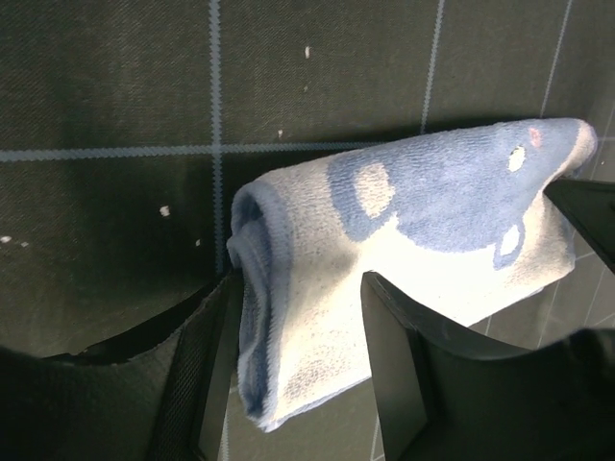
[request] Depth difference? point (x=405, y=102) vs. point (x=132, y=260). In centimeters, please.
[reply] Approximately 4.4 cm.
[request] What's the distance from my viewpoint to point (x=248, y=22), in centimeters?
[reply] Estimated at 12.5 cm.
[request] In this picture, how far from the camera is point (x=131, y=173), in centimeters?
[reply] Around 12.0 cm.
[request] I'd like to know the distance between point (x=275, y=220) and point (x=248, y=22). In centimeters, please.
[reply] Approximately 6.7 cm.
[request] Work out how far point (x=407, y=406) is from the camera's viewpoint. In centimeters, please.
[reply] 8.3 cm, roughly.
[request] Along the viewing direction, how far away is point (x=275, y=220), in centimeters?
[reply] Approximately 12.2 cm.
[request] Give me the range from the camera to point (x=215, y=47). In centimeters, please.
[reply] It's 12.2 cm away.
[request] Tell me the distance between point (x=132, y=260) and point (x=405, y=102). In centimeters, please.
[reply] Straight line: 13.4 cm.
